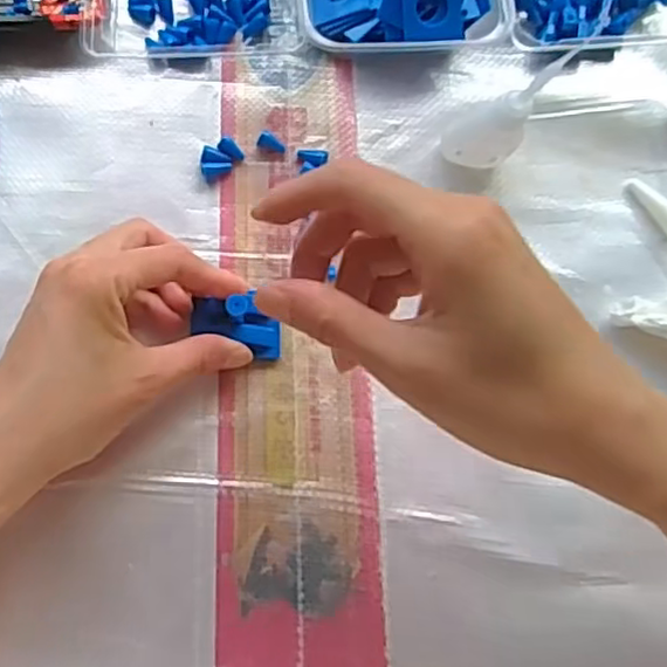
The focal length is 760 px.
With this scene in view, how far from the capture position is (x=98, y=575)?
13.78 inches

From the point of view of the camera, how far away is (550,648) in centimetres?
38.3

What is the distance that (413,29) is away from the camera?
0.401 m

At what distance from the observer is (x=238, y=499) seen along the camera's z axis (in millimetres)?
368

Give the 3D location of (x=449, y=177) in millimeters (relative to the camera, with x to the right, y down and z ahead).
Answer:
(59, -88, 421)

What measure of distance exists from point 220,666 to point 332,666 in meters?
0.048

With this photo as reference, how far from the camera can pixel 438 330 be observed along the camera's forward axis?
0.263m

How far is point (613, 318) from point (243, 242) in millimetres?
186

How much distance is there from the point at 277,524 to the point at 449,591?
0.081 metres

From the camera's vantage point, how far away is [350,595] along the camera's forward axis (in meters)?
0.367

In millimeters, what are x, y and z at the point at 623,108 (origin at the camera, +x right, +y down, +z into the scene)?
(154, -128, 439)

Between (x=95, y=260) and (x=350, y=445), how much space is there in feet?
0.496

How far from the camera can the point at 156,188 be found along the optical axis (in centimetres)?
38.9

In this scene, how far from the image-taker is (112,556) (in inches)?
13.89

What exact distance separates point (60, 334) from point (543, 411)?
18.1 cm

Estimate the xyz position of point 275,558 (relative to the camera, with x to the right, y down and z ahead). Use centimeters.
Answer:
(-3.1, 9.8, 36.5)

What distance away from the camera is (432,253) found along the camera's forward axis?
0.253 m

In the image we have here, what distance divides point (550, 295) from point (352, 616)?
18.1cm
